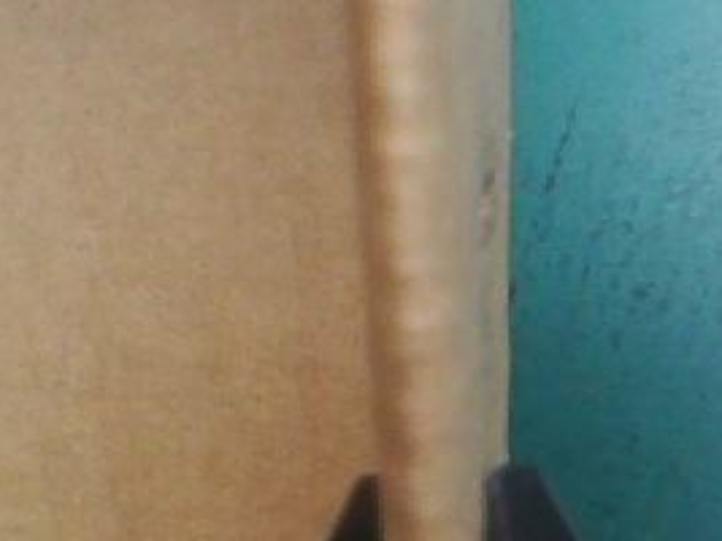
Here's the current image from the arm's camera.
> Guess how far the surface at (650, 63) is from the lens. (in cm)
Approximately 38.2 centimeters.
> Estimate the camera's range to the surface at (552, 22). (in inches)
Approximately 15.6 inches.
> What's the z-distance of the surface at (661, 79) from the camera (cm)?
Approximately 37.9 centimeters.
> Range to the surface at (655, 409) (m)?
Approximately 0.364 meters.
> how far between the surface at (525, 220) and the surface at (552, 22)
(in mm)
Approximately 61 millimeters.
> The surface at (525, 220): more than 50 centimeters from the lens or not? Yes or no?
No.
